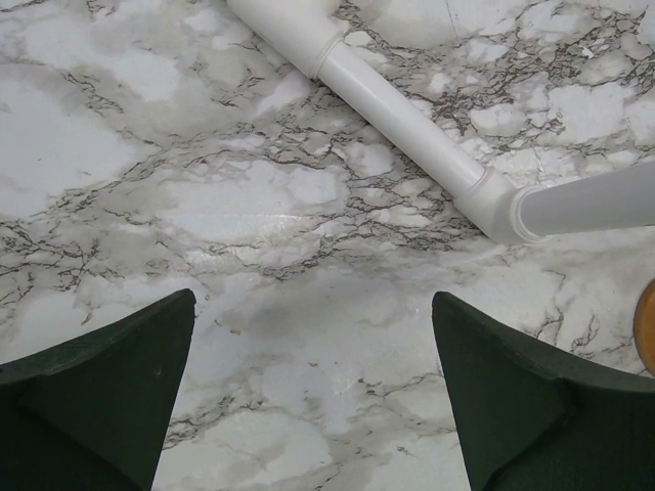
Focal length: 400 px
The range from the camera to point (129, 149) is ten inches.
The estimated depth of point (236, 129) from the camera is ten inches.
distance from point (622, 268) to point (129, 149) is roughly fourteen inches
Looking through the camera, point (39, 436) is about three inches away.
